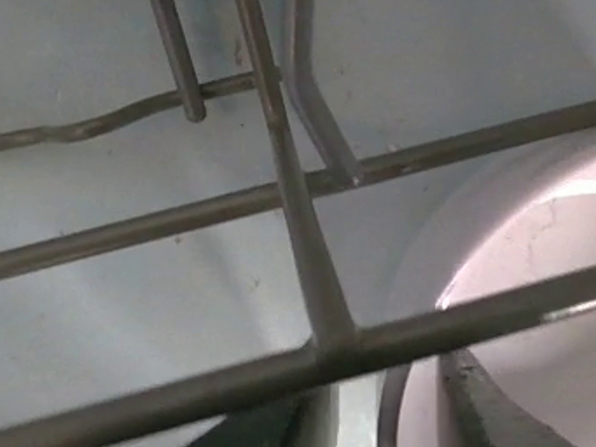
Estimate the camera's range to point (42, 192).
Roughly 15.9cm.
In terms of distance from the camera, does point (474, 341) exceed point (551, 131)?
nope
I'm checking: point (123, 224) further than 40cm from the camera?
nope
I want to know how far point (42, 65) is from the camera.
Depth: 14.9cm.
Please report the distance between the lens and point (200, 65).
About 15.2cm.
